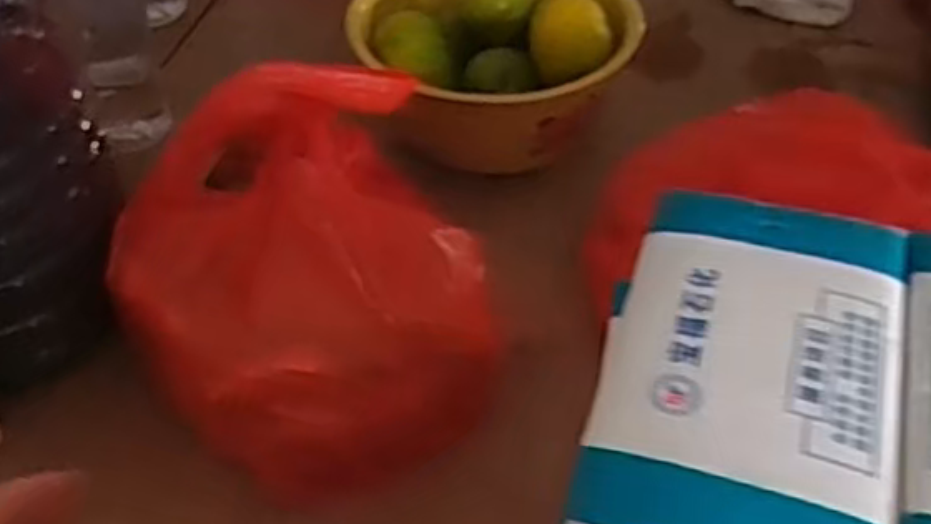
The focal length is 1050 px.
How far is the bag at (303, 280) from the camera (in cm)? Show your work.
Endpoints: (219, 83), (379, 479)
Physical size ~ 21.6 cm
Size in the image = sqrt((379 - 219)**2 + (479 - 83)**2) = 427 px
Depth = focal length * physical size / size in the image = 1050 * 21.6 / 427 = 53.1 cm
